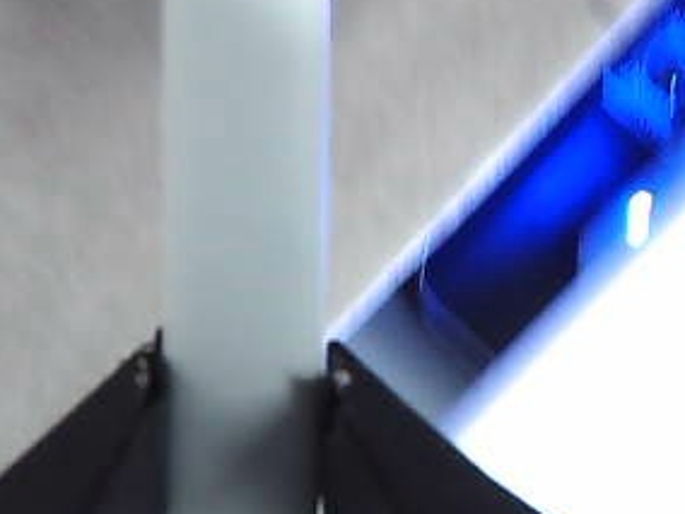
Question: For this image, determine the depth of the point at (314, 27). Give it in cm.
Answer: About 10.7 centimeters

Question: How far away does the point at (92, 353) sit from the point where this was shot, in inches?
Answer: About 11.2 inches

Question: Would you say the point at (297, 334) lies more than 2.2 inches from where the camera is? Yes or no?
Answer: Yes

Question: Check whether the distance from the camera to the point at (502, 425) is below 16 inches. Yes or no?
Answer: Yes

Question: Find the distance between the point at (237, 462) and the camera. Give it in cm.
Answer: About 11.6 centimeters

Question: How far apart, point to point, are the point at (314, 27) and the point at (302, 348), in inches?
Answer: About 1.3 inches

